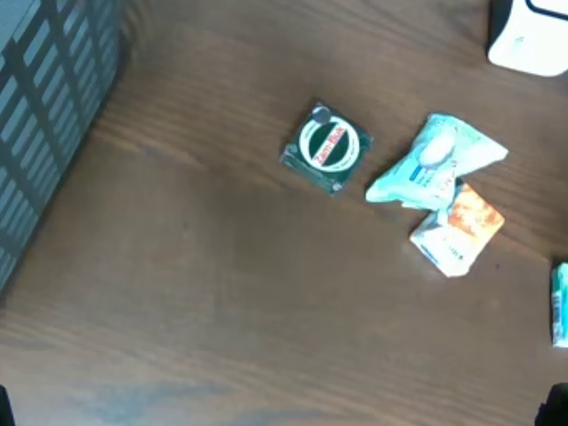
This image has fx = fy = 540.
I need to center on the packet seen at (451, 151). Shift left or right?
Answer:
Should be right.
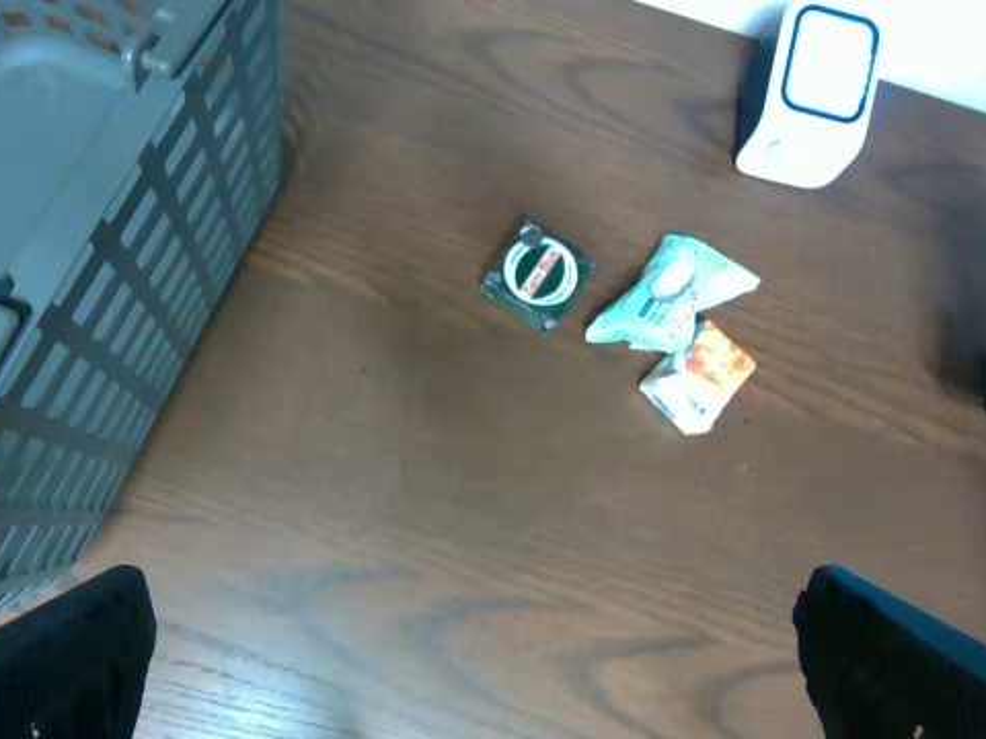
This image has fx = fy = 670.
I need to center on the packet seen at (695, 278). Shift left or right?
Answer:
Should be right.
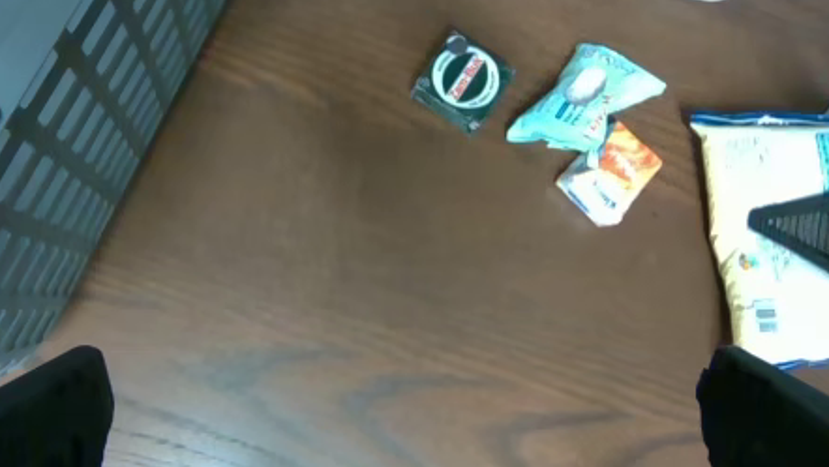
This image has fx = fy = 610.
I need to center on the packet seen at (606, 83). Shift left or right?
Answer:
Should be right.
